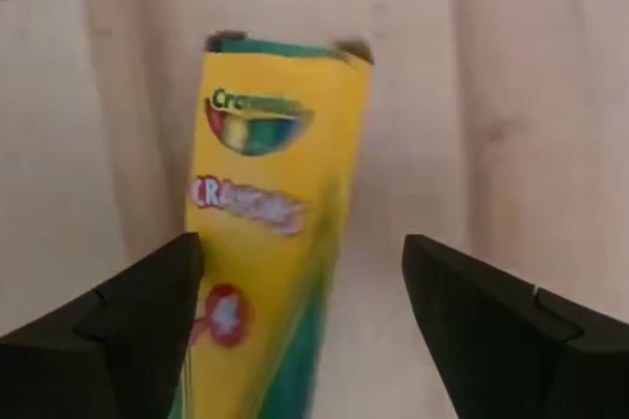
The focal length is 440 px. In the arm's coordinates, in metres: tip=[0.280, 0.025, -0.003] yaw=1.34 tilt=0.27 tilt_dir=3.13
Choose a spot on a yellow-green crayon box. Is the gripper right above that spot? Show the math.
Yellow-green crayon box: at (262, 192)
Going straight down, the gripper lands at: (305, 257)
Gap right in the picture: about -0.009 m
Gap up in the picture: about 0.018 m
Picture right, in the arm's axes = (cos(yaw), sin(yaw)) = (cos(1.34), sin(1.34)) = (0.229, 0.973)
Picture up, in the arm's axes = (-sin(yaw), cos(yaw)) = (-0.973, 0.229)
Move = gap right * picture right + gap up * picture up = -0.009 * (0.229, 0.973) + 0.018 * (-0.973, 0.229) = (-0.020, -0.005) m
Goal = tip + move = (0.280, 0.025) + (-0.020, -0.005) = (0.260, 0.020) m
Distance to move = sqrt((-0.020)^2 + (-0.005)^2) = 0.021 m
Lined up (within 0.02 m)? 0.021 >= 0.02, so no
